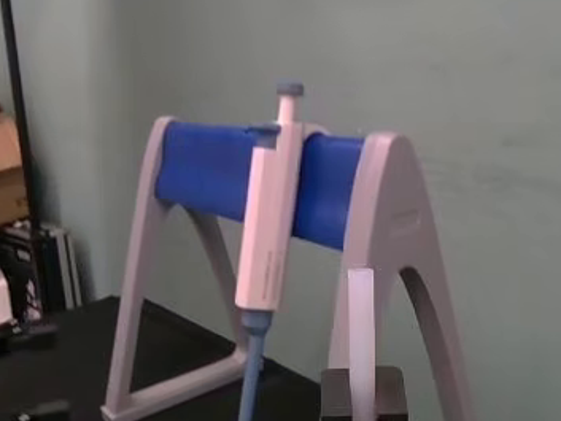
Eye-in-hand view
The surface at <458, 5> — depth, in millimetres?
718mm
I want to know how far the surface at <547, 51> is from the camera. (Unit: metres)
0.65m
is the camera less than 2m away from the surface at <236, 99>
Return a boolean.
true
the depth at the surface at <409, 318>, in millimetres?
867mm
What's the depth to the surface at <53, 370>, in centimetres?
70cm
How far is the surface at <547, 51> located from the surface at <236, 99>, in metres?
0.57m
